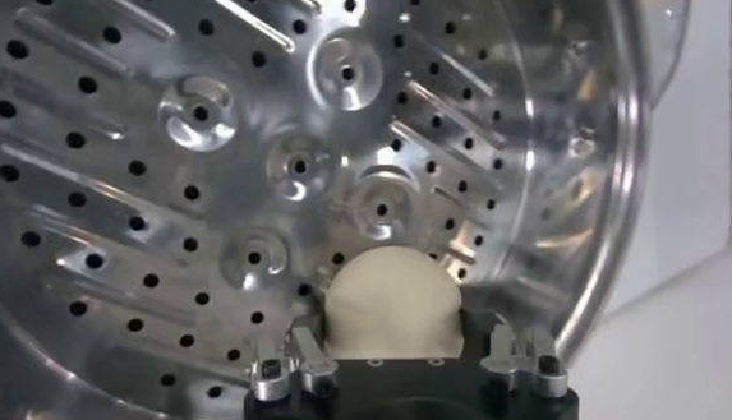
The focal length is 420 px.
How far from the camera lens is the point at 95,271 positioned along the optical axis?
190 millimetres

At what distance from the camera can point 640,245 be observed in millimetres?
526

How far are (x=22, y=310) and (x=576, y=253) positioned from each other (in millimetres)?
260

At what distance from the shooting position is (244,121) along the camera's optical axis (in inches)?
7.84

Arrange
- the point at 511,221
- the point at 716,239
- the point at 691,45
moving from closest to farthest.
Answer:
the point at 511,221 → the point at 691,45 → the point at 716,239

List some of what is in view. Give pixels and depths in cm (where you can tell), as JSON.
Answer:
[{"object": "perforated floor", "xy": [221, 172], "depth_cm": 20.0}, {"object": "baozi", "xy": [390, 303]}]

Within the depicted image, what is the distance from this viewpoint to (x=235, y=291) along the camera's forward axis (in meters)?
0.21

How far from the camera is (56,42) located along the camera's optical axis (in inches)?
6.63

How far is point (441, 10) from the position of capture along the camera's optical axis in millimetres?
222

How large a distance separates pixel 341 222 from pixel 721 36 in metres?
0.56

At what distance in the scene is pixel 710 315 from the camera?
49.0cm

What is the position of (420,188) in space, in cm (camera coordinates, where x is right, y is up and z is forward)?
(3.1, 1.2, 23.7)

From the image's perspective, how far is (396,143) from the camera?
0.23 m

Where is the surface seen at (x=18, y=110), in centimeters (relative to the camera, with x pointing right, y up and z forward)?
(-13.6, 3.9, 16.8)

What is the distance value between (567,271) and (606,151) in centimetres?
6.5

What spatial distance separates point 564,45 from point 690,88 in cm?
41.6

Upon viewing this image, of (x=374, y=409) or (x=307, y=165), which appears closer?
(x=374, y=409)

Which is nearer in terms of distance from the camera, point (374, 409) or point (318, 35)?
point (374, 409)
